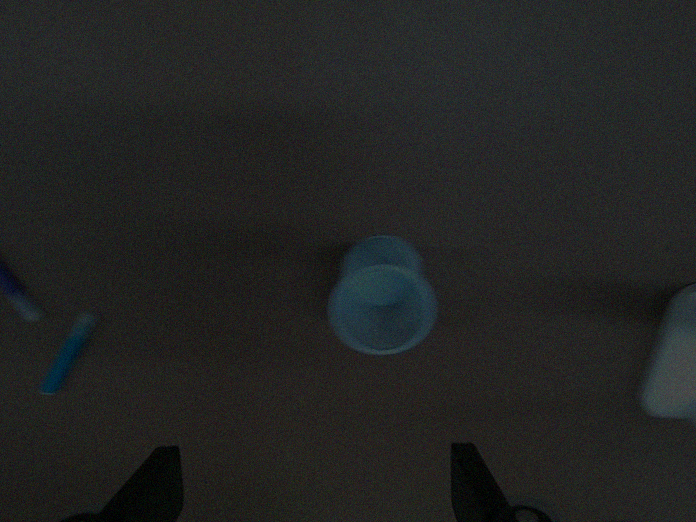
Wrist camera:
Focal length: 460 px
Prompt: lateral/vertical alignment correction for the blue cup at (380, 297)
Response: 0.050m right and 0.008m up, then it's aligned.

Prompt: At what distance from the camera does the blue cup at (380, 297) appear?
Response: I'd say 0.496m.

